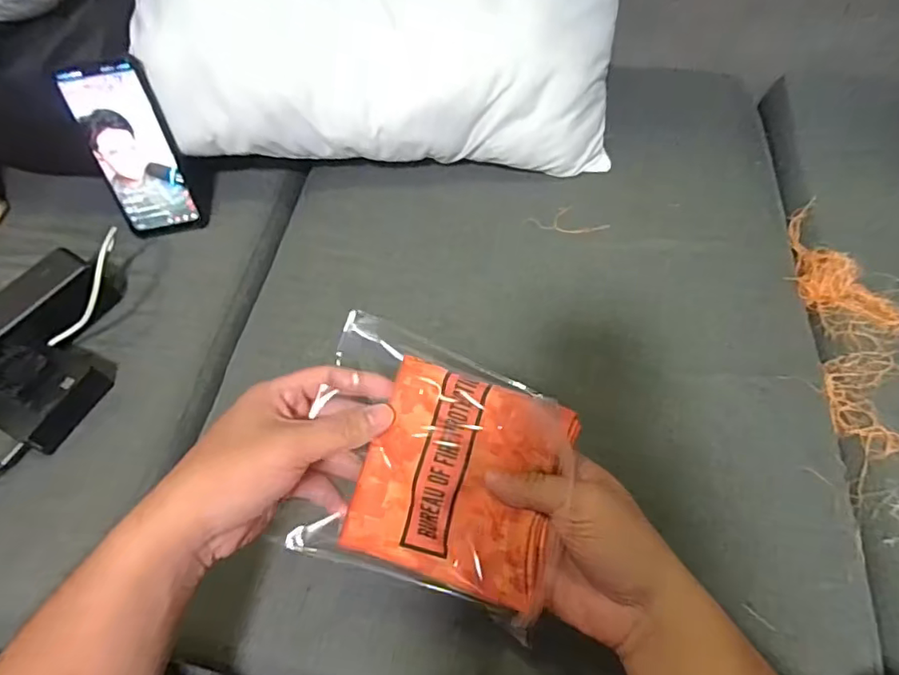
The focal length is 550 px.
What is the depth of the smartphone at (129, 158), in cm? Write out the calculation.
Edges: (92, 66), (174, 231)
Physical size parallel to the image plane: about 18.4 cm
Size in the image = sqrt((174 - 92)^2 + (231 - 66)^2) = 184 px
Depth = focal length * physical size / size in the image = 550 * 18.4 / 184 = 55.0 cm
